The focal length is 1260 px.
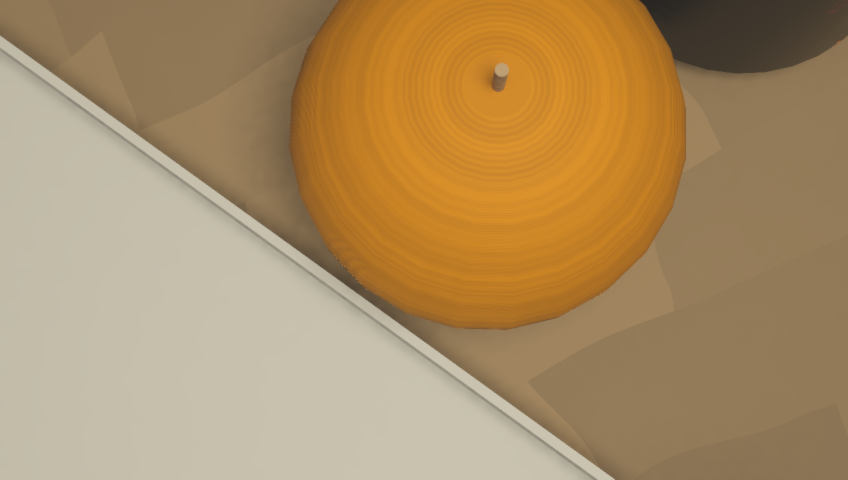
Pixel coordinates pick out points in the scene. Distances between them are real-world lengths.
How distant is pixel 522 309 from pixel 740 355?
7.8 cm

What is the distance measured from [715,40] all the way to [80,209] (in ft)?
0.508

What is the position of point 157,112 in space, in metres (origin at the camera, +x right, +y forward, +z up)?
(-0.066, 0.310, 0.031)

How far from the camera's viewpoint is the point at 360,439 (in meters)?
0.296

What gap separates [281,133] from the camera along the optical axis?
309 millimetres

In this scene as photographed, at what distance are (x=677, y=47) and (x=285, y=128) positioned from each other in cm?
9.7

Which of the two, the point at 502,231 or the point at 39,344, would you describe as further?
the point at 39,344

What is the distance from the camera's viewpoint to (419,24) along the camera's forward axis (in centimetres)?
23.7

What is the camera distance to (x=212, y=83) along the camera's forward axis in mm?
311

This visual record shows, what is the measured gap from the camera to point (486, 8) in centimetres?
23.6

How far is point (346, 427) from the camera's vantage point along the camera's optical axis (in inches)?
11.66

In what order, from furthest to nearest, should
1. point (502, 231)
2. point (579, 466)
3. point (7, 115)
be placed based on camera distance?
point (7, 115)
point (579, 466)
point (502, 231)

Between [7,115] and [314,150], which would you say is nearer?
[314,150]

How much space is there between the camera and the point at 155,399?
0.297 metres

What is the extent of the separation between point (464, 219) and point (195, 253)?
0.092 m

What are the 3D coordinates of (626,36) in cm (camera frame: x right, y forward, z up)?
(3.9, 24.2, 3.9)

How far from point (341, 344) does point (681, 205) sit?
89 millimetres

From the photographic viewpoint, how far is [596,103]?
0.768ft

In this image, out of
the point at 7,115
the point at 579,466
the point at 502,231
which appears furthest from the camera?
the point at 7,115

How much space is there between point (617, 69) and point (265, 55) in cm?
10.7

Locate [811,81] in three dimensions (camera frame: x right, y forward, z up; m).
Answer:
(0.096, 0.312, 0.039)

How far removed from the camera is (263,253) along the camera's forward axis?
0.991 feet
